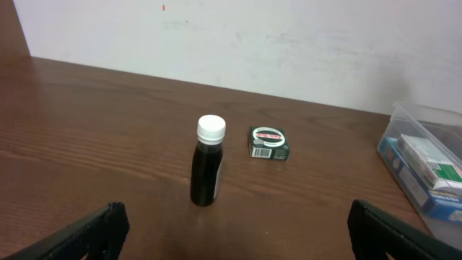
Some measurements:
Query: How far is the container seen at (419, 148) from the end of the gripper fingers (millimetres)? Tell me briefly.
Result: About 396 mm.
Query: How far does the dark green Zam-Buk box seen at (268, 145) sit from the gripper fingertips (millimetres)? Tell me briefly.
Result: Roughly 292 mm.
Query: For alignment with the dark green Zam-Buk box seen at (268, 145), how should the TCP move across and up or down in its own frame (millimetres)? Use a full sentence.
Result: The gripper should go 58 mm to the right and 117 mm down.
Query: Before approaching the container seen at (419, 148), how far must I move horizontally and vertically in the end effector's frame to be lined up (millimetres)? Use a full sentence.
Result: Move the gripper 292 mm to the right and 113 mm down.
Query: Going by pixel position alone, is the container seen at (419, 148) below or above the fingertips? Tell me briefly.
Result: In the image, the container seen at (419, 148) is above the fingertips.
